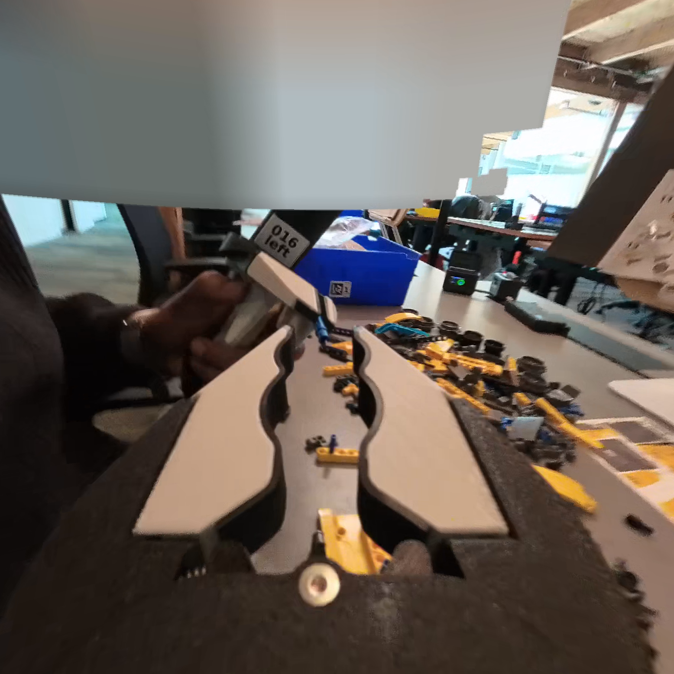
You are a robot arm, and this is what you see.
Q1. How long would a straight line from the point at 487,366 to the point at 14,652 be?
a. 231 millimeters
b. 470 millimeters
A1. b. 470 millimeters

Q2. What's the as-the-crow-flies distance from the point at 89,331 to the point at 609,421?
a. 309 millimeters
b. 533 millimeters
A2. b. 533 millimeters

Q3. What's the depth of the point at 609,421 in this frame?
a. 90 millimeters
b. 186 millimeters
c. 387 millimeters
d. 803 millimeters
A3. c. 387 millimeters

Q4. What depth does the camera see the point at 89,331 at?
a. 299 millimeters
b. 550 millimeters
c. 162 millimeters
d. 1012 millimeters
A4. a. 299 millimeters

Q5. What is the Euclidean distance between the point at 231,296 and the point at 218,466?
a. 337 millimeters
b. 574 millimeters
c. 198 millimeters
d. 116 millimeters
A5. c. 198 millimeters

